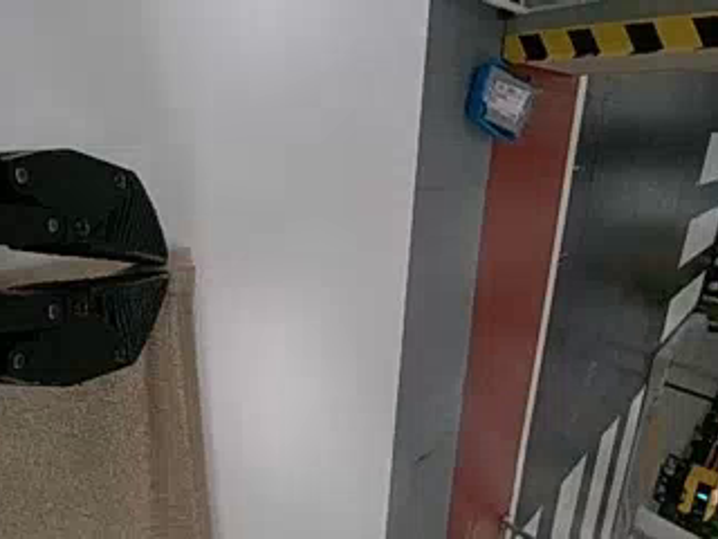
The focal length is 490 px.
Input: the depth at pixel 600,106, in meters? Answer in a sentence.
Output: The photo places pixel 600,106 at a depth of 2.91 meters.
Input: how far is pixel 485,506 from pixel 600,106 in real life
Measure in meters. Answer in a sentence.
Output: The actual distance between pixel 600,106 and pixel 485,506 is close to 2.48 meters.
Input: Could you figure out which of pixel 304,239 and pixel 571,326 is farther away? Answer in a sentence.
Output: Between pixel 571,326 and pixel 304,239, the one that lies farther from the camera is pixel 571,326.
